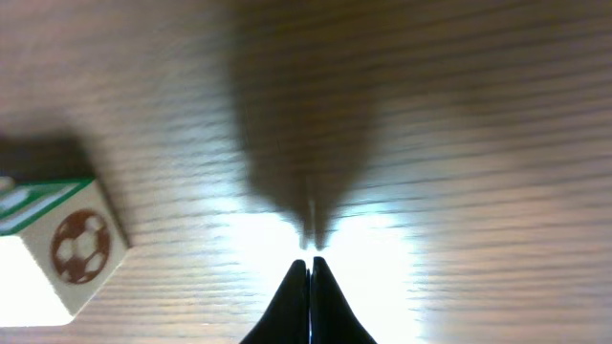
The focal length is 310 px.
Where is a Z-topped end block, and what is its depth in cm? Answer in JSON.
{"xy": [62, 240], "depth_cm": 8.5}
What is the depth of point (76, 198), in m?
0.091
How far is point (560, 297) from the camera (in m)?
0.105
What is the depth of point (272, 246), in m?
0.105
